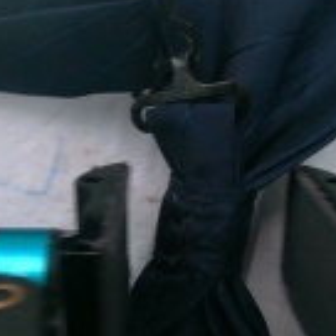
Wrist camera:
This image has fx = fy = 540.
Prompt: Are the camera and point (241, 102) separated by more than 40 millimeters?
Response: Yes

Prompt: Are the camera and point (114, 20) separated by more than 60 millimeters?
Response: Yes

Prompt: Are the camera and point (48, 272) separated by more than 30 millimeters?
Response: Yes

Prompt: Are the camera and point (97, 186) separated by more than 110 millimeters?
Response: No

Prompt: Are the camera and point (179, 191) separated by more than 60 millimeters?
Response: Yes

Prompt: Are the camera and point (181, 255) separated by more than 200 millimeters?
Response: No

